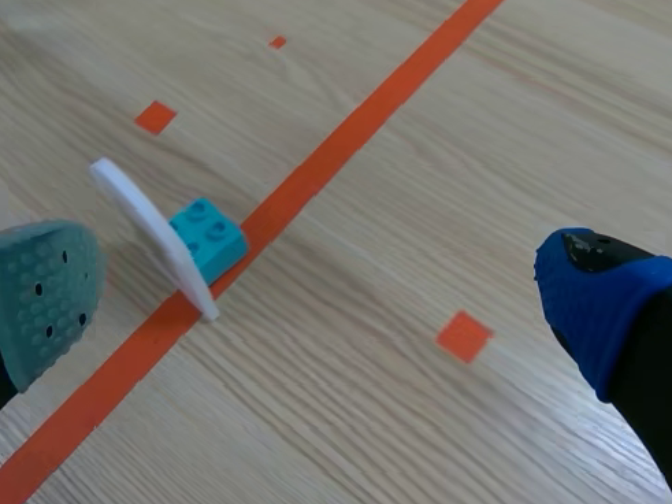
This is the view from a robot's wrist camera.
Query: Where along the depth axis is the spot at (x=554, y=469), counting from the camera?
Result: Close to 21.5 centimeters.
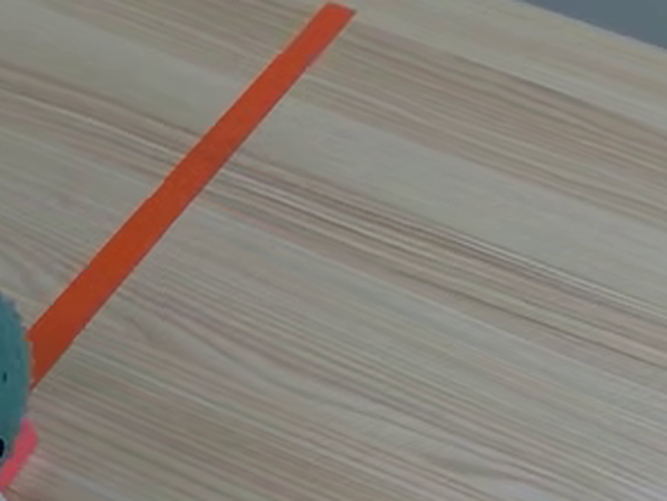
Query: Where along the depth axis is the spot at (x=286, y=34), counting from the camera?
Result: Close to 52.9 centimeters.
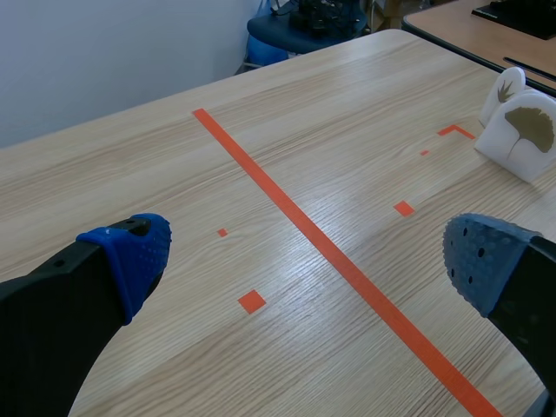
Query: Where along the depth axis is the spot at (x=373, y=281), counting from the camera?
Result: Close to 35.0 centimeters.
